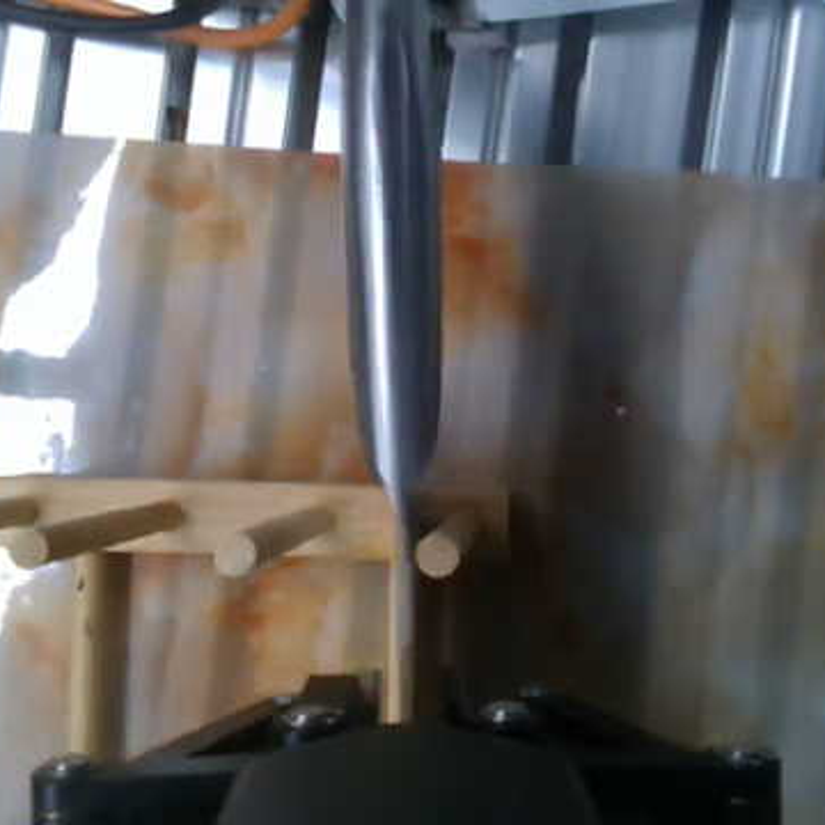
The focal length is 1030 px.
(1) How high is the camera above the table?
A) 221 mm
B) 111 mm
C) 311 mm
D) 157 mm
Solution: C)
